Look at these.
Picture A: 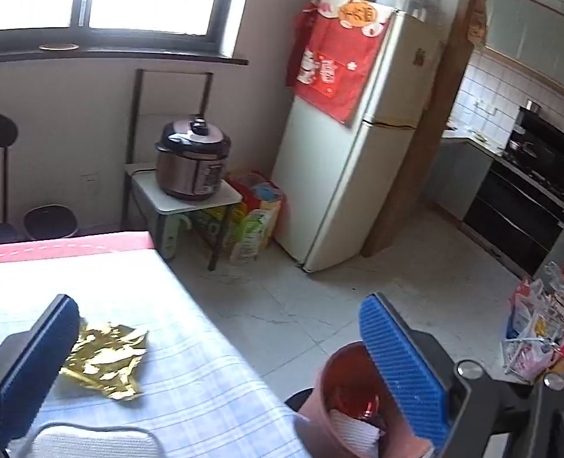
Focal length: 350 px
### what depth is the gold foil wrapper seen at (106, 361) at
39.1 centimeters

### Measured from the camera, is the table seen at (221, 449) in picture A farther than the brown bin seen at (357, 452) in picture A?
no

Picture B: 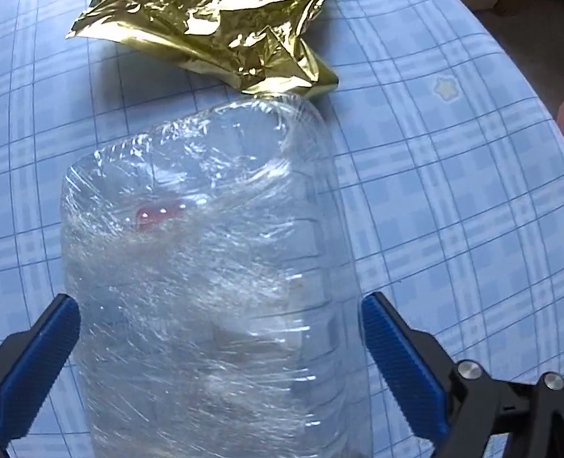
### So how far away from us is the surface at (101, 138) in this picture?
13.6 centimeters

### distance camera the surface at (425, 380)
7.6 centimeters

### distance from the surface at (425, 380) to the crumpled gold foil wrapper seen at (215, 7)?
17.1 centimeters

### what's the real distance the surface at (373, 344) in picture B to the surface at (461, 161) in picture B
10.9 centimeters

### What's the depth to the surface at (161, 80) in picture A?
129.6 centimeters

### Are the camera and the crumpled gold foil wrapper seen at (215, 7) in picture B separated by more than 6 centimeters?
yes

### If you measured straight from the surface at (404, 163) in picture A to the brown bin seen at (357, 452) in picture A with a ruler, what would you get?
169.3 centimeters

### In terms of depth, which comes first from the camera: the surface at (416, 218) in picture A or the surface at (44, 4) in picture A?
the surface at (44, 4) in picture A

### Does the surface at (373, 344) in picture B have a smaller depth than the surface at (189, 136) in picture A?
yes

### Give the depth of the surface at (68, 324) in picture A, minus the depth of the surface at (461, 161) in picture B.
-6.8 centimeters

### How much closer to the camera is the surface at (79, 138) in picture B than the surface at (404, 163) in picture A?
173.9 centimeters

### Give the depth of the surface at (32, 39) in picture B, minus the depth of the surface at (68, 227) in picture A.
-106.4 centimeters

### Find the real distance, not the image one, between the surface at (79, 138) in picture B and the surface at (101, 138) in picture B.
1.1 centimeters

